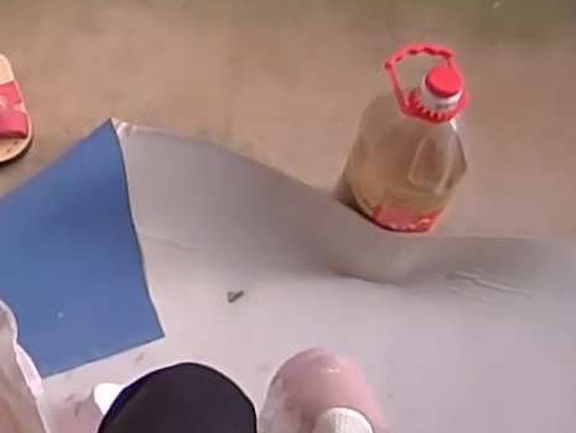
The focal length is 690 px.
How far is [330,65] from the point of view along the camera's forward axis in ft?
4.52

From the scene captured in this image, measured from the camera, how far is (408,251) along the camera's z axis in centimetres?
108.3

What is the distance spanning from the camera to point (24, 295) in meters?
0.94

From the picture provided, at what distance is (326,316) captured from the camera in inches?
41.30

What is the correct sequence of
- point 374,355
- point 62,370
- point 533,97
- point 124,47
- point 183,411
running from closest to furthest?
point 183,411, point 62,370, point 374,355, point 124,47, point 533,97

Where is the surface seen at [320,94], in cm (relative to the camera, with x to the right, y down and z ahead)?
(6.1, -23.4, 131.5)

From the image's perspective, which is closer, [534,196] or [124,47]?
[124,47]

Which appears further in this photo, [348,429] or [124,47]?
[124,47]

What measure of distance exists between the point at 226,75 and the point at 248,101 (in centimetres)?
6.7

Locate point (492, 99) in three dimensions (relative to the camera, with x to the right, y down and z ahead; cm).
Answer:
(42.5, -24.7, 146.7)

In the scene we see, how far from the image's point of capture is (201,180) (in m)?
1.05

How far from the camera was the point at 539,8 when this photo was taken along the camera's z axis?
4.692ft

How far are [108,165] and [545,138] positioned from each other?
82.9cm

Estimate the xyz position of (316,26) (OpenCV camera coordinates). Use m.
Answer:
(0.057, -0.387, 1.384)

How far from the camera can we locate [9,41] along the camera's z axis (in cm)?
123.2

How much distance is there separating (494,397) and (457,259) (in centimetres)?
21.0

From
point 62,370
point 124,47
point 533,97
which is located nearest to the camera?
point 62,370

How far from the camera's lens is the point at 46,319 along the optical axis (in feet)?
3.07

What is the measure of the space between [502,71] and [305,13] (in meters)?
0.43

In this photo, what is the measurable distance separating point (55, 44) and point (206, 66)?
11.30 inches

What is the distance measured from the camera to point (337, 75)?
136.1 centimetres

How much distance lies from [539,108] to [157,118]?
73.7 cm

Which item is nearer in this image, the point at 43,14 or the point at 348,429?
the point at 348,429
